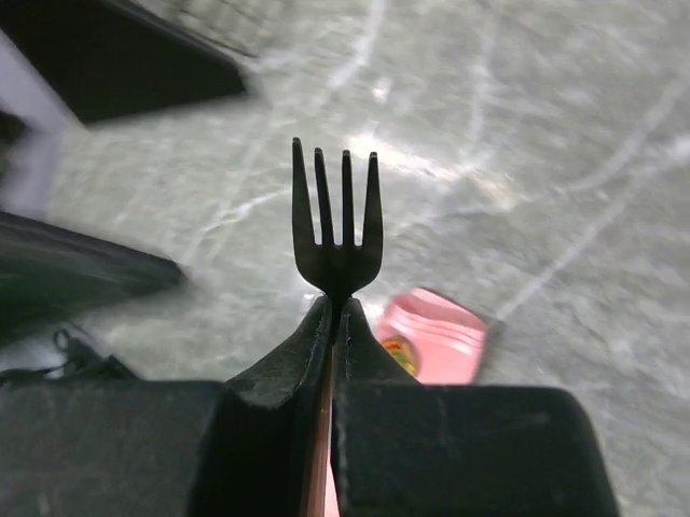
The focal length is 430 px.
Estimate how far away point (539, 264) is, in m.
0.321
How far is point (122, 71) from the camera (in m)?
0.153
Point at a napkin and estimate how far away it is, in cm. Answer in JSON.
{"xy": [437, 336], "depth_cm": 32.9}
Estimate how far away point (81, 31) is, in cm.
14.3
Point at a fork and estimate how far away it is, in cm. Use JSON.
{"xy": [339, 265], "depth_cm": 13.4}
